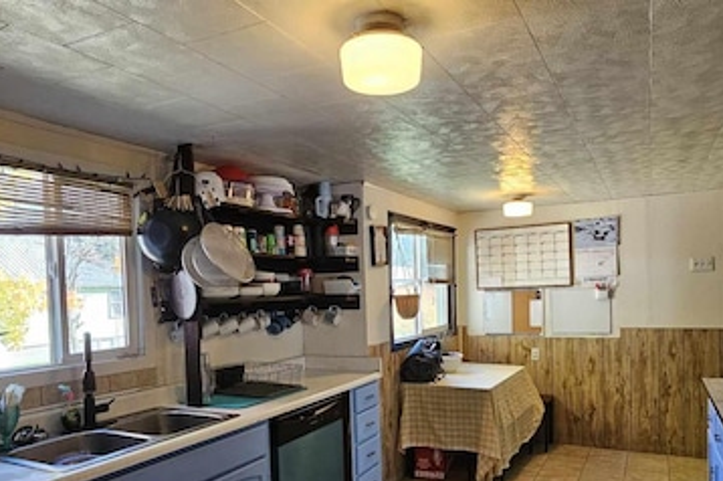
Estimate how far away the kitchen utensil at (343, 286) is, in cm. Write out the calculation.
Edges: (321, 284), (360, 285)
Physical size: about 25.3 cm
Size in the image = sqrt((360 - 321)^2 + (285 - 284)^2) = 39 px
Focal length: about 550 px
Depth = focal length * physical size / size in the image = 550 * 25.3 / 39 = 356.8 cm
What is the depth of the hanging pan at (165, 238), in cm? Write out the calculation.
Edges: (190, 210), (158, 270)
Physical size: about 30.0 cm
Size in the image = sqrt((190 - 158)^2 + (270 - 210)^2) = 68 px
Depth = focal length * physical size / size in the image = 550 * 30.0 / 68 = 242.6 cm
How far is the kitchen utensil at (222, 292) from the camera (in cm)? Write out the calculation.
Edges: (200, 292), (240, 292)
Physical size: about 19.4 cm
Size in the image = 240 - 200 = 40 px
Depth = focal length * physical size / size in the image = 550 * 19.4 / 40 = 266.8 cm
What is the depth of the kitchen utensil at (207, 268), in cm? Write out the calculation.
Edges: (191, 239), (233, 286)
Physical size: about 28.3 cm
Size in the image = sqrt((233 - 191)^2 + (286 - 239)^2) = 63 px
Depth = focal length * physical size / size in the image = 550 * 28.3 / 63 = 247.1 cm
